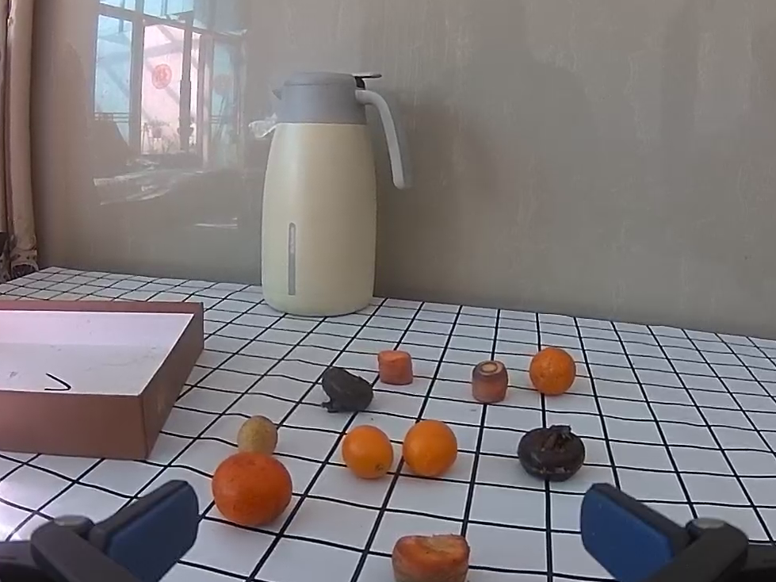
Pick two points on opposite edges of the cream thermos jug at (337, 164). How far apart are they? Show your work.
True size ≈ 26.7 cm
Opposite edges: (329, 314), (342, 73)
Size in the image = √((342 − 329)² + (314 − 73)²) = 241 px
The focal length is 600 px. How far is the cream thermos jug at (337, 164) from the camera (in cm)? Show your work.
Depth = focal length × true size / size in the image = 600 × 26.7 / 241 = 66.5 cm
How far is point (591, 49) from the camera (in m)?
0.626
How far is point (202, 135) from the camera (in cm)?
76.7
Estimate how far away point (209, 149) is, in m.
0.771
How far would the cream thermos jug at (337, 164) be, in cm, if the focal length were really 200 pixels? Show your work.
Depth = focal length × true size / size in the image = 200 × 26.7 / 241 = 22.2 cm
